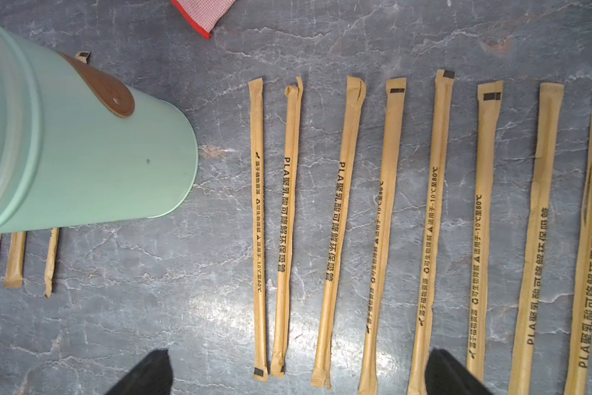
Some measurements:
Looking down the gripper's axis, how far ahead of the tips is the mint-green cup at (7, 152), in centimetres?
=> Something like 6.1 centimetres.
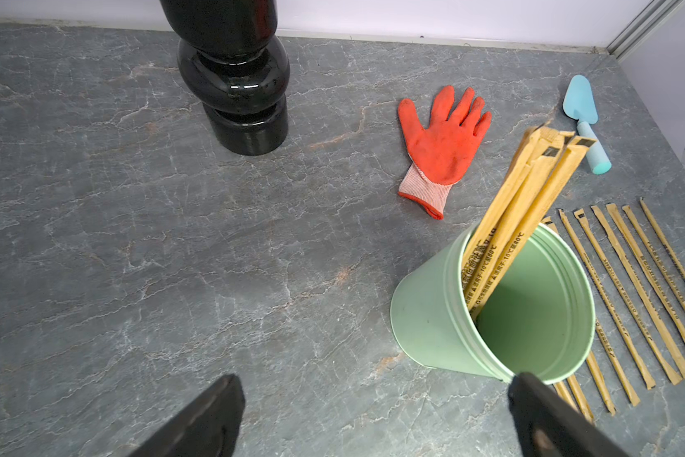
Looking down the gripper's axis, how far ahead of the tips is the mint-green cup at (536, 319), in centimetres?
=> Something like 11.6 centimetres.
